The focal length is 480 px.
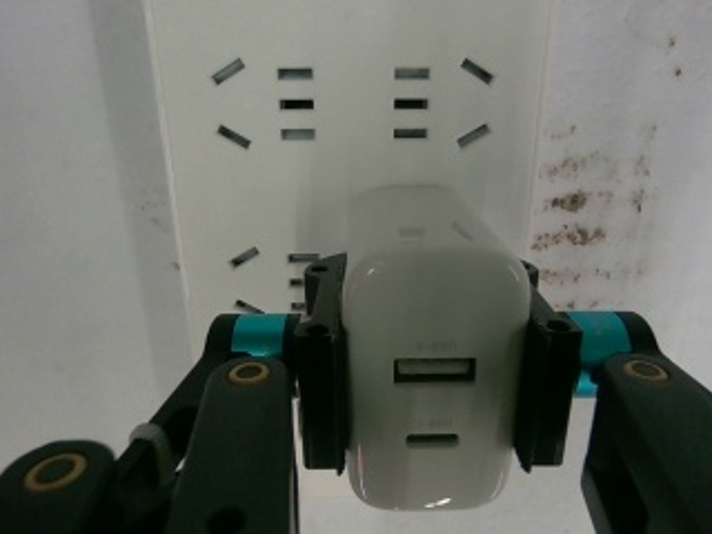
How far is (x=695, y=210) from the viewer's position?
143 mm

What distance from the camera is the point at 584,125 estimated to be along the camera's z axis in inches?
5.27

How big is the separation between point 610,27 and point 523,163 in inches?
2.02

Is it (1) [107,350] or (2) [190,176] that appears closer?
(2) [190,176]

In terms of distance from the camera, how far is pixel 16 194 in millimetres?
138

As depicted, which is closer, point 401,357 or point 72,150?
point 401,357

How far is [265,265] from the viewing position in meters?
0.116

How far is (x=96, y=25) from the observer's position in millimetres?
122

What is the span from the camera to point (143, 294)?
0.149m

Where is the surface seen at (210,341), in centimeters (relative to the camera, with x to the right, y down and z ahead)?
(-2.6, 1.3, 8.6)

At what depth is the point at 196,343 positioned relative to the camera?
4.53 inches

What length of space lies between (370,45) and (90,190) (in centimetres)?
9.0

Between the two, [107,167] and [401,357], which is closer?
[401,357]

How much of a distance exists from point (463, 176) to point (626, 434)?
6.5 cm

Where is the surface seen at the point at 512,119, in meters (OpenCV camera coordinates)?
(0.035, -0.033, 0.105)

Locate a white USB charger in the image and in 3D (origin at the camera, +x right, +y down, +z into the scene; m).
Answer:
(434, 368), at (0.014, 0.017, 0.082)

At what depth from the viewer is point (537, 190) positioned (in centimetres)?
14.0

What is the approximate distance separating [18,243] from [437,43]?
0.130 m
